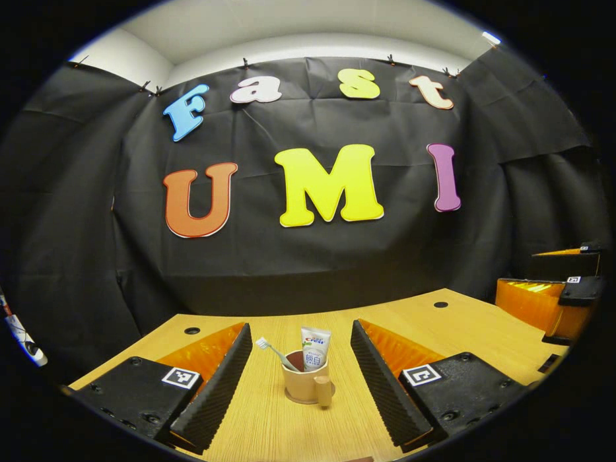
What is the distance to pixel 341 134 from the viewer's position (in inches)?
26.48

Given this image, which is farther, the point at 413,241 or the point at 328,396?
the point at 413,241

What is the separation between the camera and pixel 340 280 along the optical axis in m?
0.650

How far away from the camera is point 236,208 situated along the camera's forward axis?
0.643m

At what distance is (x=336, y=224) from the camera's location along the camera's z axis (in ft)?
2.161

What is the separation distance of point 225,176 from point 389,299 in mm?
736

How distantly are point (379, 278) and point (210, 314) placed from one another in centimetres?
59.2

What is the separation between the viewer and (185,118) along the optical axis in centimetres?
64.0

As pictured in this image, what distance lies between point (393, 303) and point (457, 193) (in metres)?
0.534

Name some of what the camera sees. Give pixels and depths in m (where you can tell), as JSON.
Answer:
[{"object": "toothpaste tube", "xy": [315, 348]}, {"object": "white toothbrush", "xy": [274, 352]}, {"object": "tan cup", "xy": [305, 385], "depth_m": 0.225}, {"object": "wooden desktop", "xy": [479, 332]}]

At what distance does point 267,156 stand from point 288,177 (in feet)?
0.384

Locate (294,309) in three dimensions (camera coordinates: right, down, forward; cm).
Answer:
(-4.2, 28.6, 63.7)

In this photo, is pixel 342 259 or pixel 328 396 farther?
pixel 342 259

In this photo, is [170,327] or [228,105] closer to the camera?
[170,327]

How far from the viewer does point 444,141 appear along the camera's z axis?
64.6 centimetres

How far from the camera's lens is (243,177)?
654 millimetres

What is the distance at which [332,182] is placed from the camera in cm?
66.1

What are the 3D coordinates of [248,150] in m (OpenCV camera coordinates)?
(-0.203, -0.317, 0.662)
